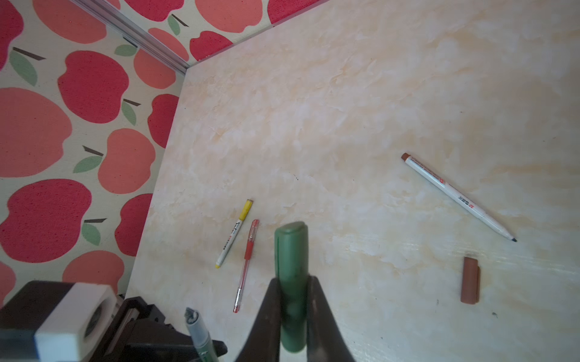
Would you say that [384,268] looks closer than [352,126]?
Yes

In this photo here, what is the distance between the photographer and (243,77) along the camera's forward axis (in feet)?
1.71

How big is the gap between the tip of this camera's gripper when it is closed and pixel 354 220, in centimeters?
21.5

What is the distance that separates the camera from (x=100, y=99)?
1.872 feet

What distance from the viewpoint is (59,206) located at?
19.85 inches

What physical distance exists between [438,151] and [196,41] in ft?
2.37

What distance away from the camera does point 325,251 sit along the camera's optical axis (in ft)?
0.99

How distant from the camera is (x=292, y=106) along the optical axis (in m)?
0.41

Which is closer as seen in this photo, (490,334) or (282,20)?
(490,334)

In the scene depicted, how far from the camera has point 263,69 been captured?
485mm

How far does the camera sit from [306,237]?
0.277 feet

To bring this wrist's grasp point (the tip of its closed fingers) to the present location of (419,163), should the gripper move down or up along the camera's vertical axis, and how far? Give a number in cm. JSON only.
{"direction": "up", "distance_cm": 6.1}

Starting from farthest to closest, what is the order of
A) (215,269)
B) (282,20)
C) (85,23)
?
(85,23)
(282,20)
(215,269)

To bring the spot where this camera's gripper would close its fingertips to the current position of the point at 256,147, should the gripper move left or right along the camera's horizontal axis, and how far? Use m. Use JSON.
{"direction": "left", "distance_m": 0.078}

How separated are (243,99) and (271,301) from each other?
488mm

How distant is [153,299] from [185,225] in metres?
0.18

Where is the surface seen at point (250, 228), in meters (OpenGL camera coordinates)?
(-0.082, -0.101, -0.389)

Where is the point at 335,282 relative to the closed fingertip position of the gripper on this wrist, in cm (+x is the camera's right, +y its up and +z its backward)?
(6.0, -9.4, -18.8)

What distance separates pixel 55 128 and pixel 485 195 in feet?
2.80

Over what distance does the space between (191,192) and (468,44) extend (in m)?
0.59

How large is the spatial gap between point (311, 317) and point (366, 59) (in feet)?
1.22

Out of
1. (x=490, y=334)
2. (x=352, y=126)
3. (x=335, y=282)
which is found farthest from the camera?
(x=352, y=126)

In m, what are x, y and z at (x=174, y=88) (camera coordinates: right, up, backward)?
(-0.435, 0.289, -0.742)

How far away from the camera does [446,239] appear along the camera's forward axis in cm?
23.0

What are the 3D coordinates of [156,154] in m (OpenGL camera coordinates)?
(-0.465, 0.055, -0.688)

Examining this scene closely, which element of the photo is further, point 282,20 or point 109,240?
point 109,240

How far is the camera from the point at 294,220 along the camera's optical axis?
0.34 meters
